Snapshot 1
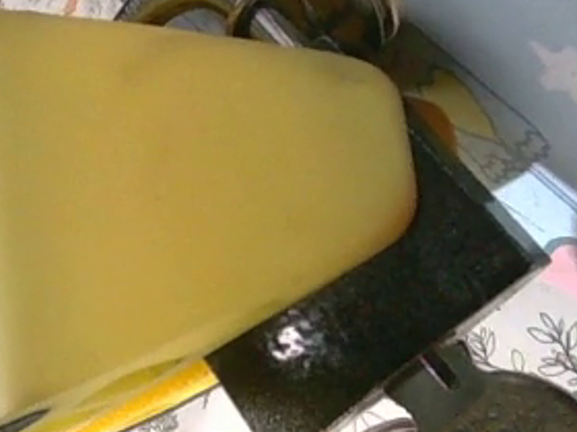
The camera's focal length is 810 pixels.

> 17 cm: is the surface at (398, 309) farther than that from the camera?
No.
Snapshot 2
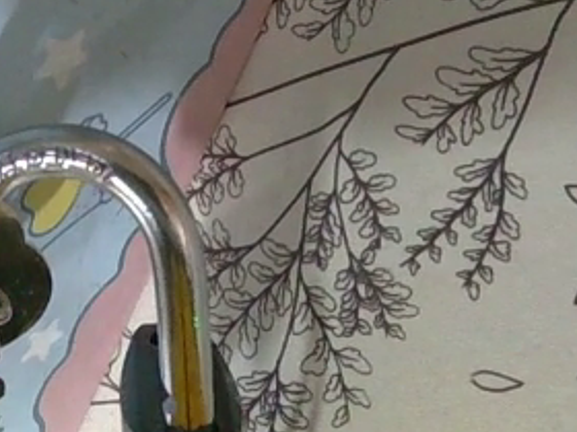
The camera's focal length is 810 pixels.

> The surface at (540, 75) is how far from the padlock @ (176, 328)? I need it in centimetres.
5.2 cm.
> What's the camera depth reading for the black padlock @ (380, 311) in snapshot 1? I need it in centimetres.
7.2 cm.
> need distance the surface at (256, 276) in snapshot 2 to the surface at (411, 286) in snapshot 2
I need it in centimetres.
2.2 cm.
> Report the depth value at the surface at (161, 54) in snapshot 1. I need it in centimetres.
6.3 cm.
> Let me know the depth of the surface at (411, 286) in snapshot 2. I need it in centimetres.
10.4 cm.
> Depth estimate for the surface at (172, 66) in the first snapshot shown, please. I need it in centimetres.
6.3 cm.
